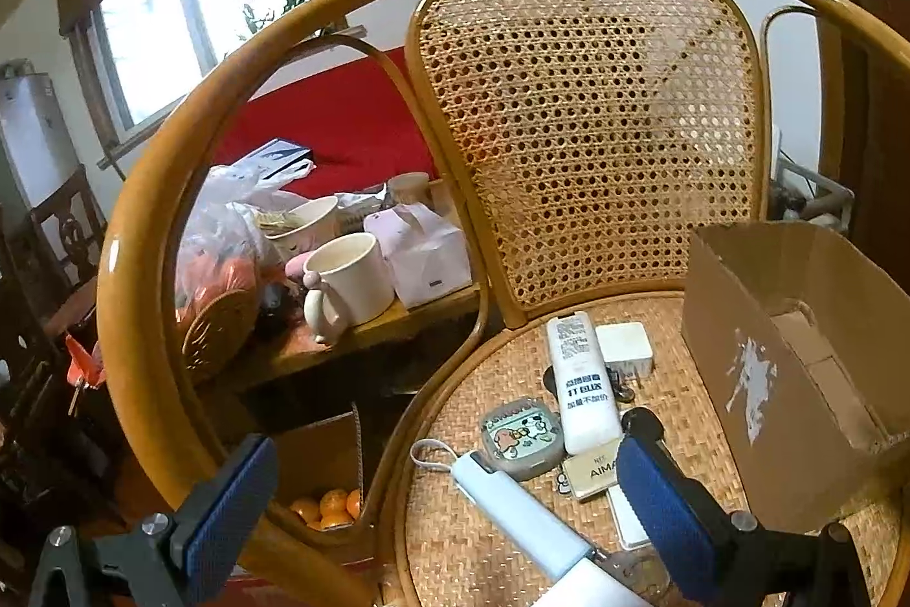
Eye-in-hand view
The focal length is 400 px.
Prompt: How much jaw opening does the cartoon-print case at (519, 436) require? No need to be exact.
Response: 6 centimetres

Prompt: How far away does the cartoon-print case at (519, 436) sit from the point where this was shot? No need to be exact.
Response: 27 centimetres

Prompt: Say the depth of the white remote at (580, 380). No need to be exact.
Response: 28 centimetres

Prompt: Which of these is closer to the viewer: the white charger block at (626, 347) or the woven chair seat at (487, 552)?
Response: the woven chair seat

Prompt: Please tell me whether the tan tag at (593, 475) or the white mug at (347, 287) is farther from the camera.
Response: the white mug

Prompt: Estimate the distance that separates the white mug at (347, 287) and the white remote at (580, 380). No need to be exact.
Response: 29 centimetres

